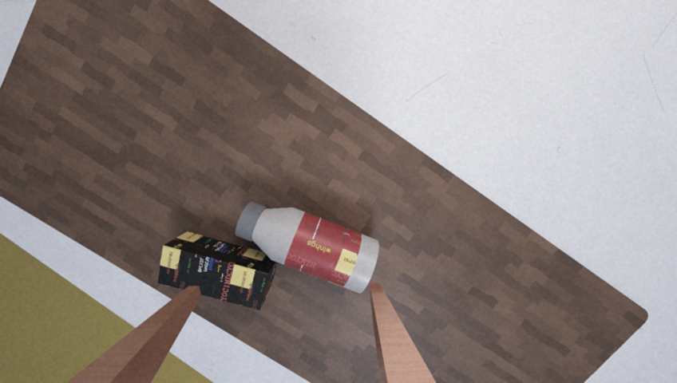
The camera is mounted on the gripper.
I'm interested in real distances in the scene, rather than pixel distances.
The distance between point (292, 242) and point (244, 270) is 0.050 m.
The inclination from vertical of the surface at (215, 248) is 0°.
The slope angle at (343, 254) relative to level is 25°.
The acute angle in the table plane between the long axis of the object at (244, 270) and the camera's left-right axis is 15°.
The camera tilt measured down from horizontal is 80°.
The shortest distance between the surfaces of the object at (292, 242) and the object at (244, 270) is 0.009 m.
